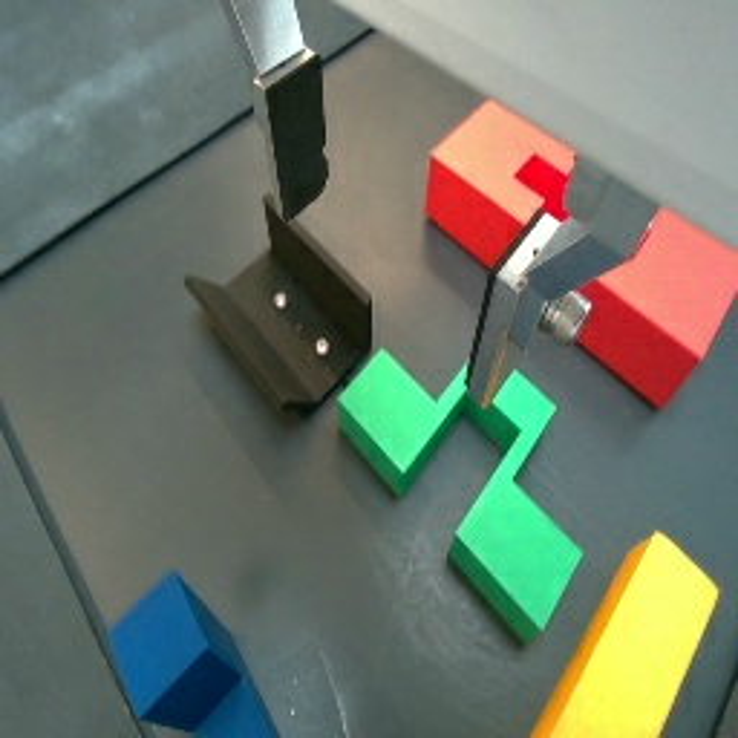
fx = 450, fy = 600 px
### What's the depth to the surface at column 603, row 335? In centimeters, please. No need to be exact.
34 centimeters.

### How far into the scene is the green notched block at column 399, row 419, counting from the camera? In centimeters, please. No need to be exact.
30 centimeters.

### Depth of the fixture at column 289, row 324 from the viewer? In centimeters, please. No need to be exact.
36 centimeters.

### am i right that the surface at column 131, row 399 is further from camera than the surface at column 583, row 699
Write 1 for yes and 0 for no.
1

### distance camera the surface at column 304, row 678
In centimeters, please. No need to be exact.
26 centimeters.

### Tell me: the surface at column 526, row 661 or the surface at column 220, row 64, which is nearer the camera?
The surface at column 526, row 661.

